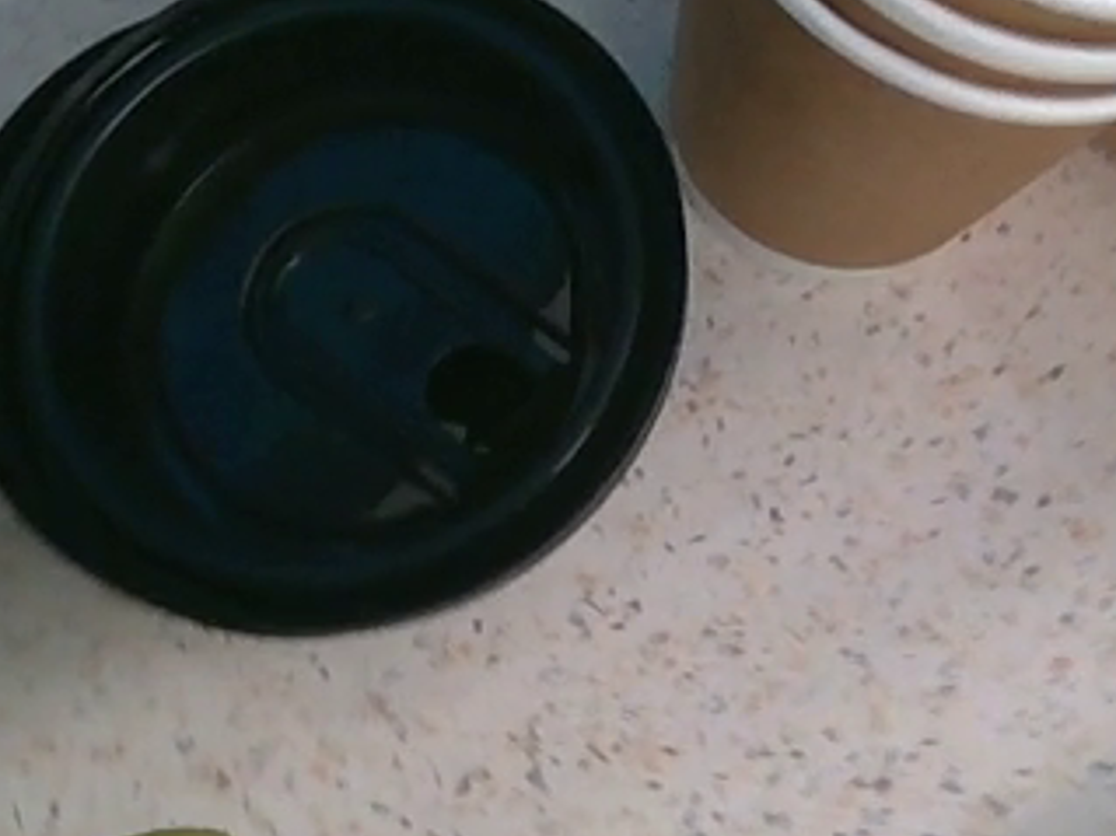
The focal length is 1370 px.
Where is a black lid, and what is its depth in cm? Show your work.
Position in the image: (320, 267)
Edge pixels: (175, 5), (470, 593)
Size in the image = sqrt((470 - 175)**2 + (593 - 5)**2) = 658 px
Physical size ~ 8.9 cm
Distance = focal length * physical size / size in the image = 1370 * 8.9 / 658 = 18.5 cm
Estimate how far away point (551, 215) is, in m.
0.189
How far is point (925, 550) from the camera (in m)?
0.250
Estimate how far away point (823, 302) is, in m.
0.262
